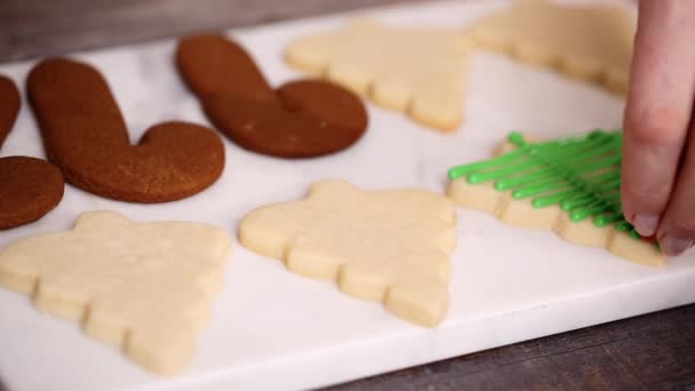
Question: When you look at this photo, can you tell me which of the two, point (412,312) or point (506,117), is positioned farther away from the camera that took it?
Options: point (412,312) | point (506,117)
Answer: point (506,117)

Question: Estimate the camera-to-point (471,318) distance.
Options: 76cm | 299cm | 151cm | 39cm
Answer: 39cm

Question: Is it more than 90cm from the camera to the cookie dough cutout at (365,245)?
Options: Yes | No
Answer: No

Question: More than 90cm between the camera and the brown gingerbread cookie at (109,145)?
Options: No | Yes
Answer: No

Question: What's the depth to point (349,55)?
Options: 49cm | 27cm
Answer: 49cm

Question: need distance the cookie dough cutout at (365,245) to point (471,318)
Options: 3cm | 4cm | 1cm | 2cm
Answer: 4cm

